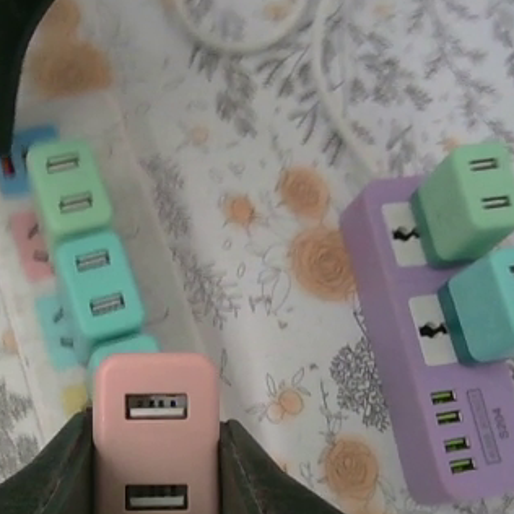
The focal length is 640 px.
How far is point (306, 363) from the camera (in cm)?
31.9
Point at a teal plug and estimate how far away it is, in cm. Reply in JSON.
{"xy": [501, 304], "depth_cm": 25.9}
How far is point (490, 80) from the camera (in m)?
0.38
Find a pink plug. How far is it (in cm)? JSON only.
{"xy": [155, 400], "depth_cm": 12.8}
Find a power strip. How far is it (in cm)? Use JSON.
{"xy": [459, 418], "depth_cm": 28.9}
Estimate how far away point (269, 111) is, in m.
0.36
